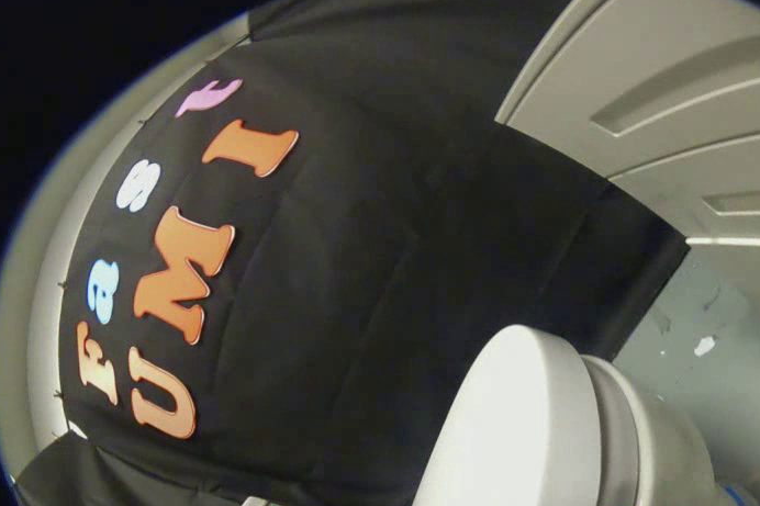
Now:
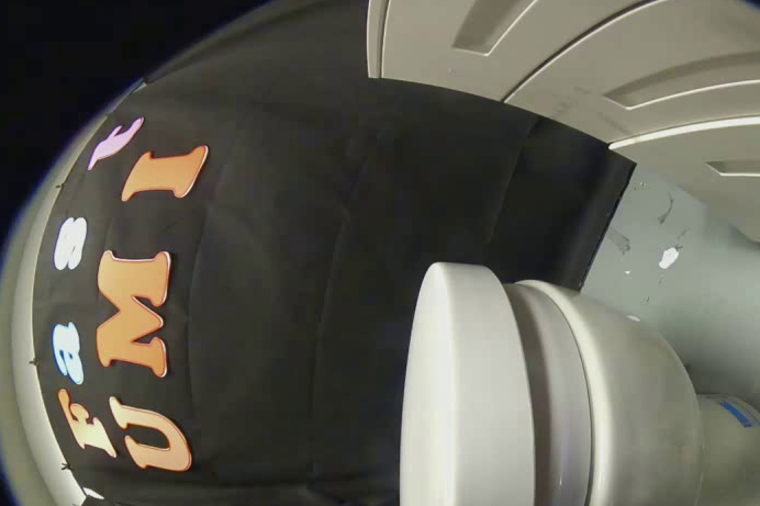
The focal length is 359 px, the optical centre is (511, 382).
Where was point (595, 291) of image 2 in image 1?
[628, 365]
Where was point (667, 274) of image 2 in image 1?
[699, 361]
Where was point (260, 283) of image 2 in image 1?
[314, 285]
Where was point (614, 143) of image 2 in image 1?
[692, 238]
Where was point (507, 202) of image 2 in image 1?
[567, 261]
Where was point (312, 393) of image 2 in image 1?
[332, 401]
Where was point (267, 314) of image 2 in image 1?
[312, 315]
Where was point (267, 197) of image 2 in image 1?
[344, 202]
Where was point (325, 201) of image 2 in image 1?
[398, 222]
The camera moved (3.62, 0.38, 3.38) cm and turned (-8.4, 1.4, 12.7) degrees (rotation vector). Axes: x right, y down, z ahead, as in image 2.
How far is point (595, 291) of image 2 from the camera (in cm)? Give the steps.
Same point in image 1: (628, 365)
Lens distortion: too large to triangulate
Depth ≈ 68.6 cm
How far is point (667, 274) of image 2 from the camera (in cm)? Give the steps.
Same point in image 1: (699, 361)
Lens distortion: too large to triangulate
Depth ≈ 50.2 cm
